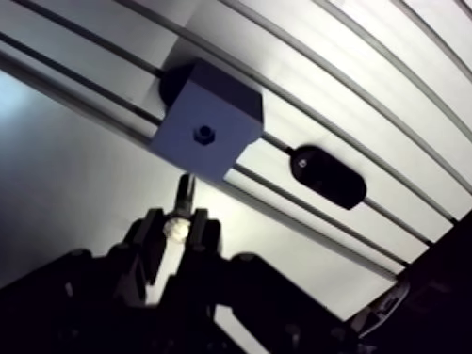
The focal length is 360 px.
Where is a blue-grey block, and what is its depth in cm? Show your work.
Position in the image: (210, 127)
Opposite edges: (178, 165), (229, 76)
Size in pixels = sqrt((229 - 178)^2 + (165 - 76)^2) = 103 px
Real size ≈ 9.7 cm
Depth = focal length * real size / size in pixels = 360 * 9.7 / 103 = 33.9 cm
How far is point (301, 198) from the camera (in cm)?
43.2
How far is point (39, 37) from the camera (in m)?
0.32
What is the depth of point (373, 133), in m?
0.38
